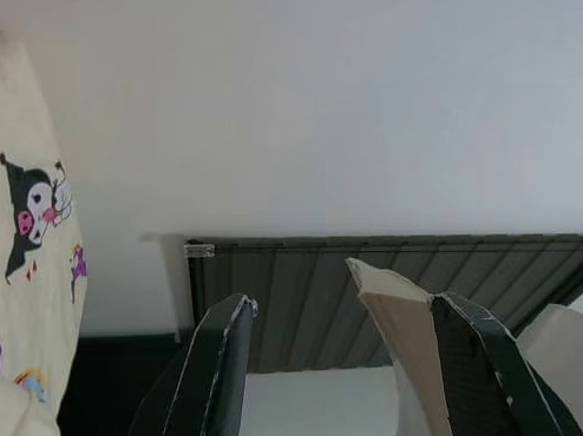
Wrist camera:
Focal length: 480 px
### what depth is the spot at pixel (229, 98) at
Estimated at 37in.

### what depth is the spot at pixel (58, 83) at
Estimated at 35in.

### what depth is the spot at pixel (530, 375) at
Estimated at 3in.

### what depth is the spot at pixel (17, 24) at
Estimated at 32in.

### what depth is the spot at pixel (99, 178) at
Estimated at 41in.

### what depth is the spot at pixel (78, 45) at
Estimated at 33in.

